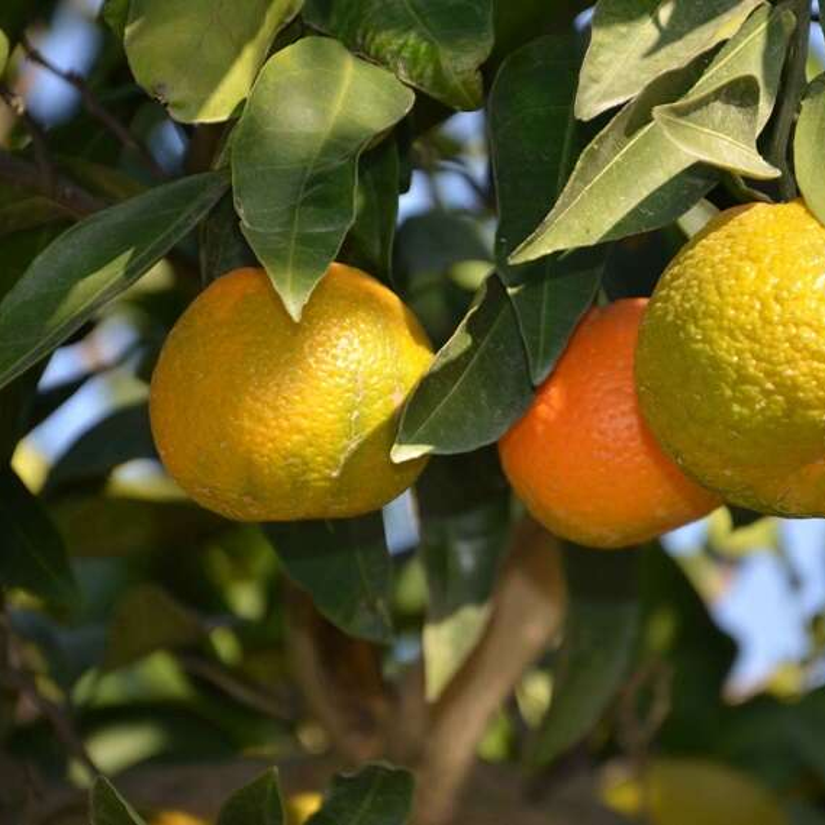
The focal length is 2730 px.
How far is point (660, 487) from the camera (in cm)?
69.3
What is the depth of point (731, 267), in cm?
60.6
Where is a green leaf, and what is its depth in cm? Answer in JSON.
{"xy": [534, 193], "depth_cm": 67.7}
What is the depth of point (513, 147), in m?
0.680
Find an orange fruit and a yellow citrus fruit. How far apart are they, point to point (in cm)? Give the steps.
Orange fruit: at (289, 398), depth ~ 65.5 cm
Yellow citrus fruit: at (792, 367), depth ~ 59.9 cm
Gap across the image ~ 11.6 cm
Depth gap = 65.5 - 59.9 = 5.6 cm
Straight-line distance = sqrt(gap across the image**2 + depth gap**2) = sqrt(11.6**2 + 5.6**2) = 12.9 cm
